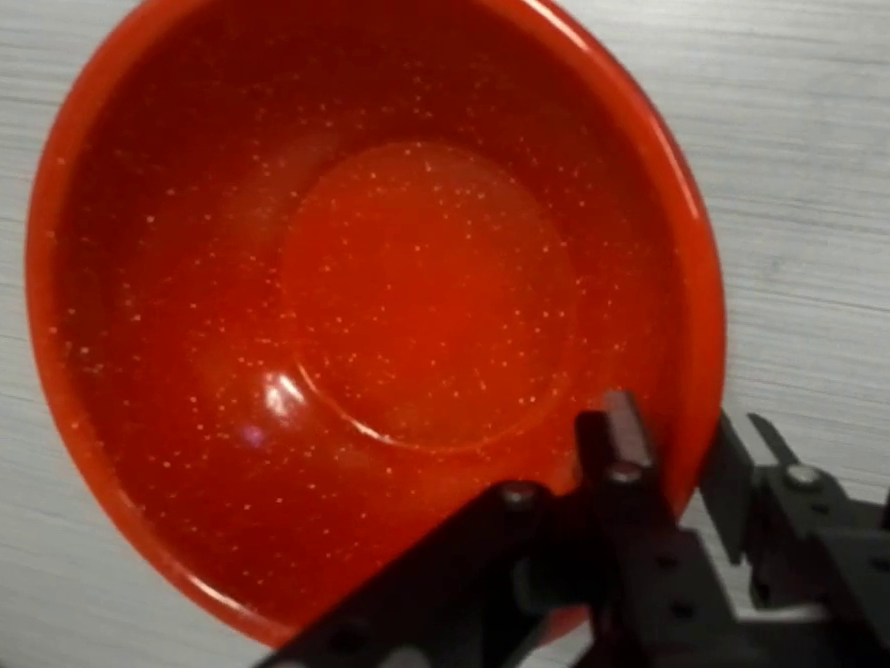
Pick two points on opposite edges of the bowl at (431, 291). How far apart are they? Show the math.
Real span ≈ 15.4 cm
Opposite edges: (40, 379), (684, 164)
Apparent span = sqrt((684 - 40)^2 + (379 - 164)^2) = 679 px
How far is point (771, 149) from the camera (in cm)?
18.6
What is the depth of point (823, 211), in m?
0.187
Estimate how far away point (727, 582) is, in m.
0.094
